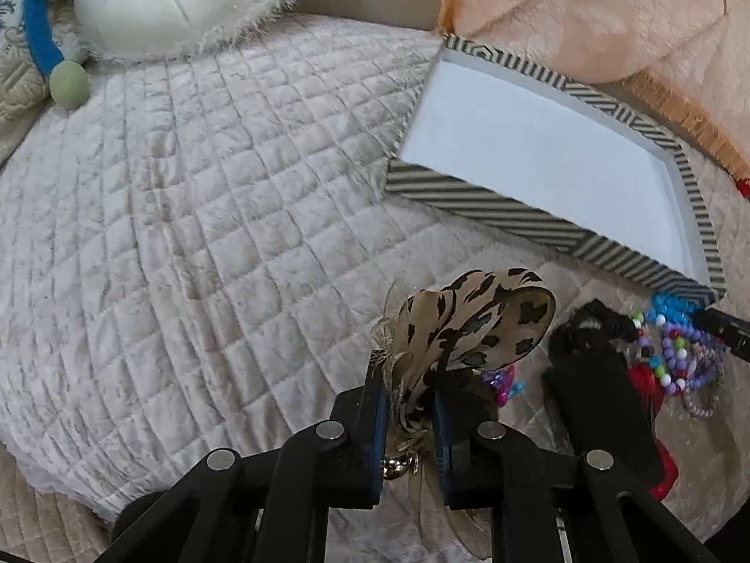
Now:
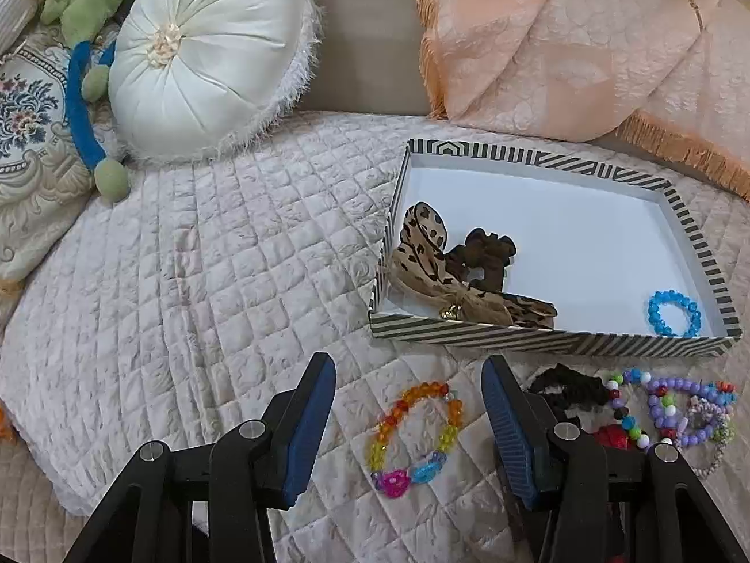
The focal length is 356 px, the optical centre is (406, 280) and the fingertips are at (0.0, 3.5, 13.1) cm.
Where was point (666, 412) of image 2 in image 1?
[678, 355]
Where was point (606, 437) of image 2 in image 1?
[639, 372]
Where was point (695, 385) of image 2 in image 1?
[696, 333]
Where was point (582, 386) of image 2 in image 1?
[616, 324]
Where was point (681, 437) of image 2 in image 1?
[689, 379]
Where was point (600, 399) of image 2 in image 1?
[630, 337]
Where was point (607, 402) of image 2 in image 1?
[635, 340]
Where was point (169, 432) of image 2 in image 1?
[161, 388]
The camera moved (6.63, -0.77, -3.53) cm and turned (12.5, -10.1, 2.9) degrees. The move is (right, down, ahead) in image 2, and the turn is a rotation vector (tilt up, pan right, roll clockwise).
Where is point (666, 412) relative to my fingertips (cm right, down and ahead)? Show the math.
Same point in image 1: (678, 355)
Lens distortion: too large to triangulate
Estimated depth ≈ 19.6 cm
Right of the camera ≈ 19.2 cm
Down from the camera ≈ 9.7 cm
Offset = (right, down, depth) − fingertips = (19.2, 9.7, 19.6) − (0.0, 3.5, 13.1) = (19.2, 6.2, 6.5) cm
Between the fingers? no
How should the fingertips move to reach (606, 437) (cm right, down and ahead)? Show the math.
Same point in image 1: (639, 372)
Lens distortion: too large to triangulate
Estimated depth ≈ 18.4 cm
Right of the camera ≈ 12.7 cm
Down from the camera ≈ 10.0 cm
Offset = (right, down, depth) − fingertips = (12.7, 10.0, 18.4) − (0.0, 3.5, 13.1) = (12.7, 6.5, 5.3) cm
Between the fingers? no
